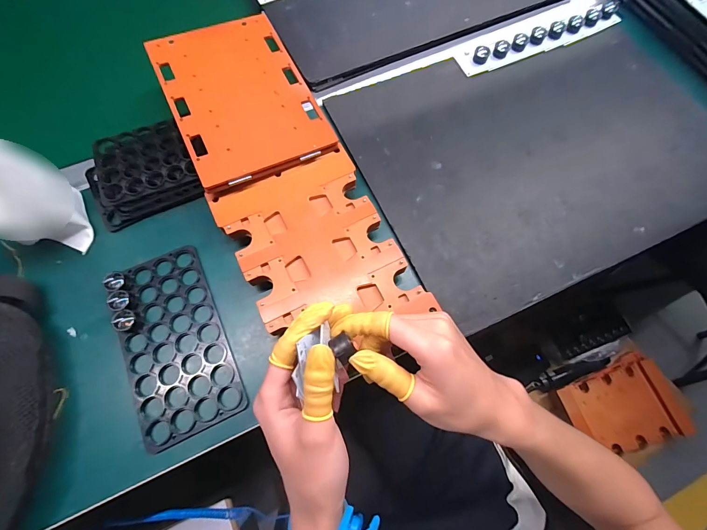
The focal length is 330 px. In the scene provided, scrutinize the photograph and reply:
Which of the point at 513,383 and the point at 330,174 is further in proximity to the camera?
the point at 330,174

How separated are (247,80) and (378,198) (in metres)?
0.22

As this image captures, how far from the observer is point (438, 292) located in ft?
1.21

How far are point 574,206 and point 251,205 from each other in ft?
1.28

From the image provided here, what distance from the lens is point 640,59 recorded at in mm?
487

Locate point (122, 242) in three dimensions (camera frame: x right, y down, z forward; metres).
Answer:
(-0.278, -0.027, 0.397)

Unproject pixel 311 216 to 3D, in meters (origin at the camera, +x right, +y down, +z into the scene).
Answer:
(-0.046, -0.054, 0.369)

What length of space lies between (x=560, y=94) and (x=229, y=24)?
46.8cm

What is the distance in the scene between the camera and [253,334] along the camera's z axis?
1.177 ft

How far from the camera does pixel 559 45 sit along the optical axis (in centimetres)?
49.7

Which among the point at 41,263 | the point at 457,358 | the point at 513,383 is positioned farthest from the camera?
the point at 41,263

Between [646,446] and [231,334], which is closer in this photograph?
[231,334]

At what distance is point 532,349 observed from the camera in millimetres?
850

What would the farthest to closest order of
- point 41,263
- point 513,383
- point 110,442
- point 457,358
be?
point 41,263 > point 110,442 > point 513,383 > point 457,358

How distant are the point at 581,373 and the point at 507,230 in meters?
0.67

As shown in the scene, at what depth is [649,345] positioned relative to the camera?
3.725ft

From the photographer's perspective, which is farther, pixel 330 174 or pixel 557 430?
pixel 330 174

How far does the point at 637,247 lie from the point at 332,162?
1.216ft

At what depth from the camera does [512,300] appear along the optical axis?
1.207 ft

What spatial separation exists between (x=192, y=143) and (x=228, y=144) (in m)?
0.04

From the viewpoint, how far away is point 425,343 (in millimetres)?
225

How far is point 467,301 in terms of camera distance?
366mm

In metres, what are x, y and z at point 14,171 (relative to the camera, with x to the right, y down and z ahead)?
(-0.339, -0.093, 0.331)
